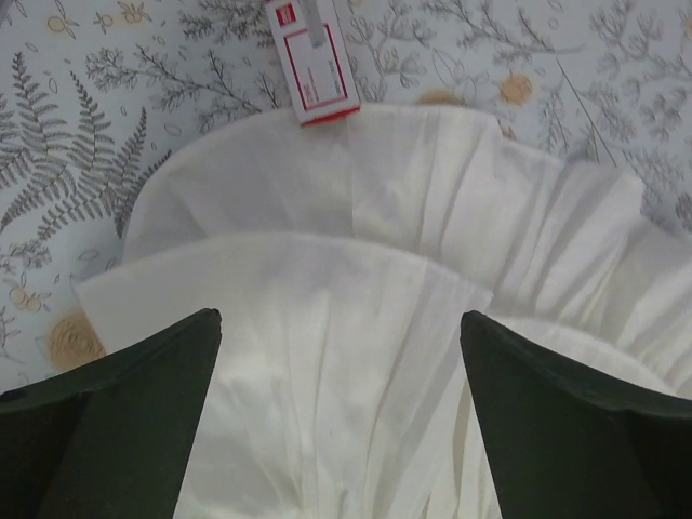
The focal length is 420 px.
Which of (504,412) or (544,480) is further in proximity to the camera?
(504,412)

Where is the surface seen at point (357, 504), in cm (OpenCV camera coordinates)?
(0.5, 13.9, 24.3)

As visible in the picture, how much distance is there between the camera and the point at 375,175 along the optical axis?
259 millimetres

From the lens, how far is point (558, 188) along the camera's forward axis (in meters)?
0.272

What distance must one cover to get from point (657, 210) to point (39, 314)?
0.418 metres

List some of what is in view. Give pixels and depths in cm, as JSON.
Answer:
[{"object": "white pleated cloth", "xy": [357, 270], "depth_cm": 24.4}, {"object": "red box", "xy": [314, 65], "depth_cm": 23.9}]

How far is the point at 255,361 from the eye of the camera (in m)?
0.250

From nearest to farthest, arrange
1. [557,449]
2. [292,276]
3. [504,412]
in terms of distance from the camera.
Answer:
1. [557,449]
2. [504,412]
3. [292,276]

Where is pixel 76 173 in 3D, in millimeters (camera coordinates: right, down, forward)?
(-162, -54, 247)

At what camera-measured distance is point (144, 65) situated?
0.243 m

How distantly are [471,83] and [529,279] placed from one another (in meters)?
0.130

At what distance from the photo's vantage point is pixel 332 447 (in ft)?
0.798

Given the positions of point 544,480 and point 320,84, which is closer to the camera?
point 544,480

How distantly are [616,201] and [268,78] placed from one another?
0.738 ft

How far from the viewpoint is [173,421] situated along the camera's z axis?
10.8 centimetres

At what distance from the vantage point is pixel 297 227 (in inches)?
9.87

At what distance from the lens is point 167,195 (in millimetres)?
246

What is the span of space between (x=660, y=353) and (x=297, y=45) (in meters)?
0.301
